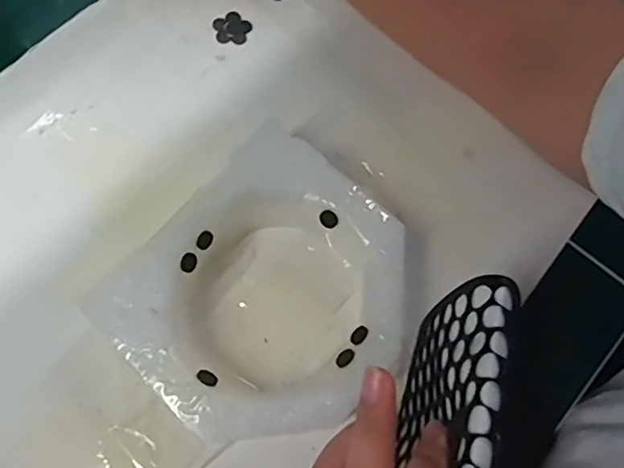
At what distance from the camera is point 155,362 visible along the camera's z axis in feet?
0.87

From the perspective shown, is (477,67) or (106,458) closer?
(106,458)

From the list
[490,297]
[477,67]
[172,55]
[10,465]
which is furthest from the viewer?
[172,55]

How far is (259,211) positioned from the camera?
0.996 ft

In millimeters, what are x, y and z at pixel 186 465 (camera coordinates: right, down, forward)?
(-64, 118, 281)

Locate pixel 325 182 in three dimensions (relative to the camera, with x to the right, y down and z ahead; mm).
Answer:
(7, -28, 303)

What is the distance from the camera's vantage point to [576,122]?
31.0 cm

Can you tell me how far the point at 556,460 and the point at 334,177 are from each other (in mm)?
187

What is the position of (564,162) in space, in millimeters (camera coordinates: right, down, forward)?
(149, -42, 324)

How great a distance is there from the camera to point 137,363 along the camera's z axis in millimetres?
266

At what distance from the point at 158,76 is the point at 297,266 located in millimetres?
165

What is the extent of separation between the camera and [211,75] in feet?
1.22

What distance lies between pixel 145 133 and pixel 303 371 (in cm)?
18.2

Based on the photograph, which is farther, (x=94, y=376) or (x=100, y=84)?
(x=100, y=84)

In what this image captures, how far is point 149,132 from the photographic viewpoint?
0.36 meters

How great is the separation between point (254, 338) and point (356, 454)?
0.12m

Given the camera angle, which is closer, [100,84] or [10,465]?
[10,465]

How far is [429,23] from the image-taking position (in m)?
0.35

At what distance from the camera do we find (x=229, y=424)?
10.12 inches

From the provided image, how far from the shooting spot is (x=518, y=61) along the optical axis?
318 millimetres

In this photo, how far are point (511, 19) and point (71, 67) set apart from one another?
0.28 m

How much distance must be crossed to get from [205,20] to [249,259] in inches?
7.16

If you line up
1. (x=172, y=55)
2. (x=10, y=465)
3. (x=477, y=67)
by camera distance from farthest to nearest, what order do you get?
(x=172, y=55) → (x=477, y=67) → (x=10, y=465)
